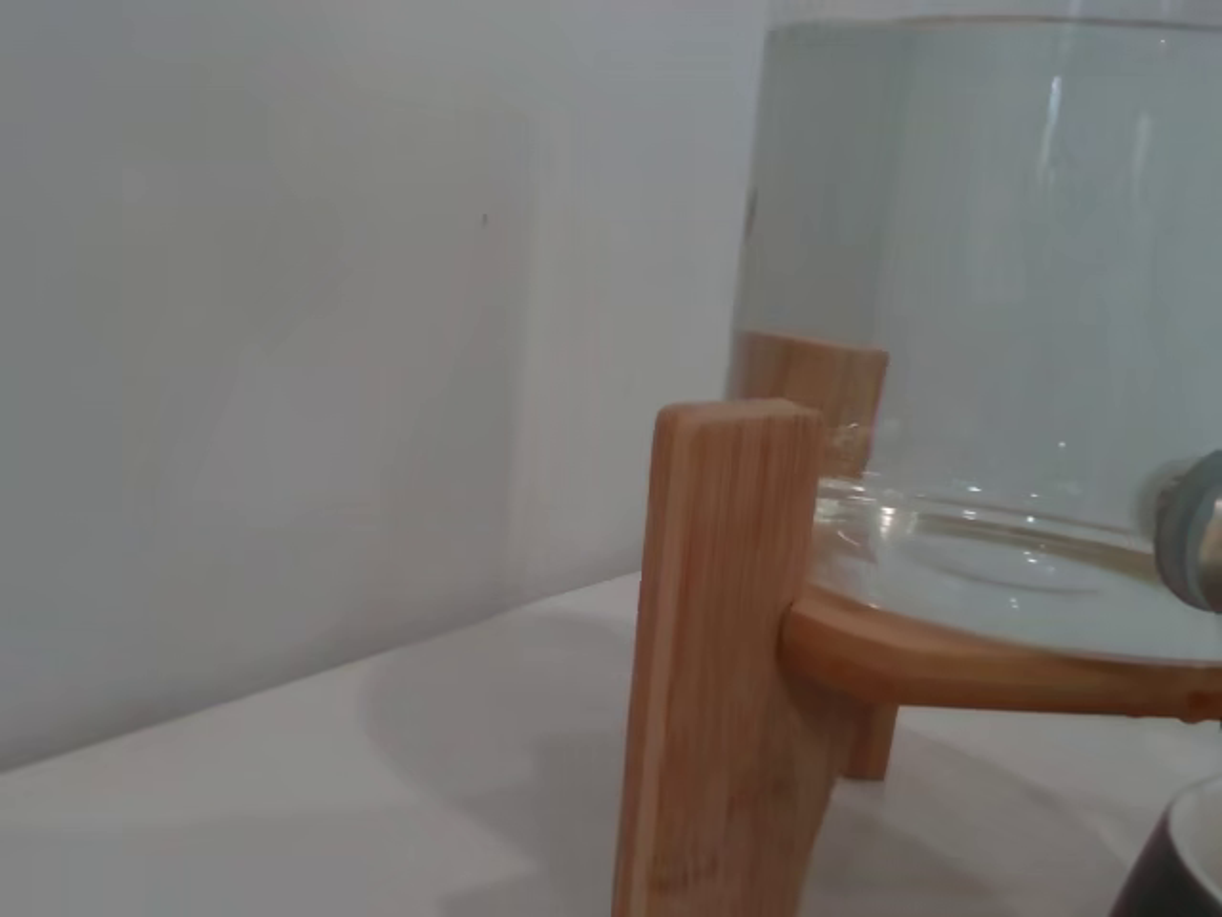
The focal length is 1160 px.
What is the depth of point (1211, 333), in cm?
21.1
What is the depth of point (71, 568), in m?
0.354
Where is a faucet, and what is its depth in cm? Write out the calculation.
Location: (1194, 533)
Endpoints: (1187, 469), (1187, 604)
Apparent size = 604 − 469 = 135 px
True size ≈ 2.5 cm
Distance from the camera = focal length × true size / apparent size = 1160 × 2.5 / 135 = 21.5 cm
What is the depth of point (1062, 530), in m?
0.228
